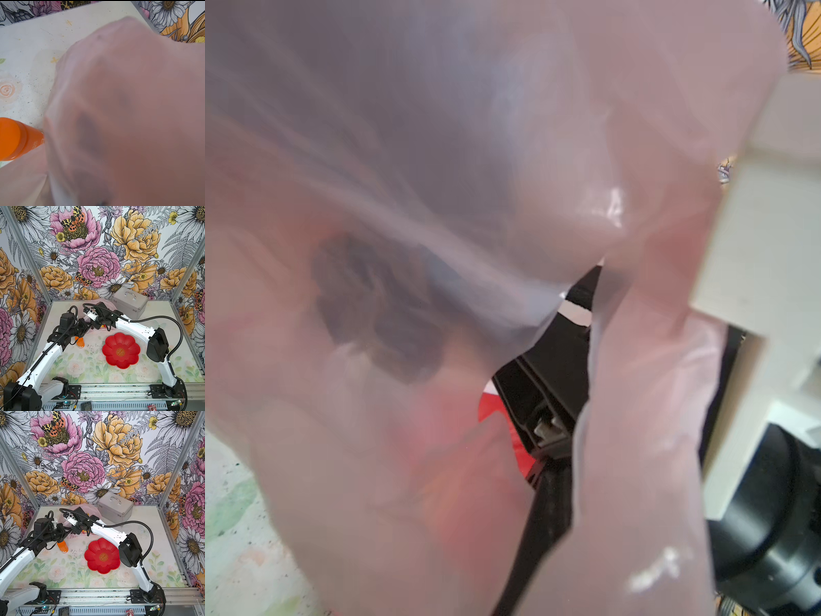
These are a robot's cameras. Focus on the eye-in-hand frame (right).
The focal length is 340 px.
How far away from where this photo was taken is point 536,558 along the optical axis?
0.221ft

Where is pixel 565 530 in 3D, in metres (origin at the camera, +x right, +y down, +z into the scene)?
(0.011, 0.043, 0.072)

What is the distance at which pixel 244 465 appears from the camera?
240mm

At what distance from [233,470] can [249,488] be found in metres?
0.016

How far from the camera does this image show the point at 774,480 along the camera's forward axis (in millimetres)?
98

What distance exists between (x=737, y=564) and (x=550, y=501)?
0.072 meters

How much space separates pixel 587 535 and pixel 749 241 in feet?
0.193

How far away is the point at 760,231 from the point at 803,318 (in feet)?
0.043

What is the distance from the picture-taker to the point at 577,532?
71 mm

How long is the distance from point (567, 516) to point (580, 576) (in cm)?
1.4

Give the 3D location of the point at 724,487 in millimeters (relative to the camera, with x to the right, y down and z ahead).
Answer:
(58, 47, 89)

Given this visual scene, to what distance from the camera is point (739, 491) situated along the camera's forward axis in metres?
0.095

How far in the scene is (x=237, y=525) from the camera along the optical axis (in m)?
0.242

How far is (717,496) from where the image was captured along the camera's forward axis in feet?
0.300

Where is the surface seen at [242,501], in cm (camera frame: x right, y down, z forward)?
(-16.3, 11.1, 24.2)

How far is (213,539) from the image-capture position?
23.4cm

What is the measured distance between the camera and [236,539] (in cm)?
24.3
